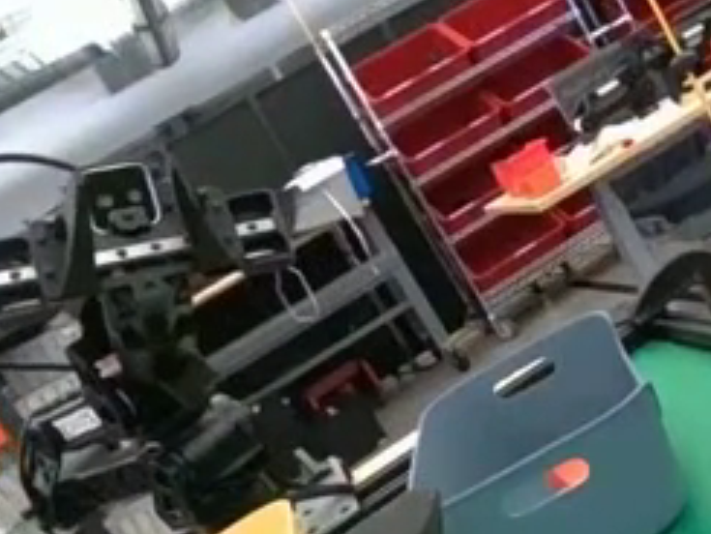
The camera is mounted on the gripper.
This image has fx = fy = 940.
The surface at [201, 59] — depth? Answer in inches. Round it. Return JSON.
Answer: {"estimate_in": 178}
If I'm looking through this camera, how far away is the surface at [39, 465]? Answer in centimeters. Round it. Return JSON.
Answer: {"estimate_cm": 86}
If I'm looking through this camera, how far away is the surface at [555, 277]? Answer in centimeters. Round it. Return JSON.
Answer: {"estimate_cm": 403}
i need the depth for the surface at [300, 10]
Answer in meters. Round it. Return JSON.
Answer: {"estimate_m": 4.44}
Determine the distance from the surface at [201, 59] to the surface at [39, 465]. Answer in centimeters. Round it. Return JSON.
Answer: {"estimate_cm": 385}
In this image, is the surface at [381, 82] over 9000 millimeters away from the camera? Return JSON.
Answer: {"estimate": false}
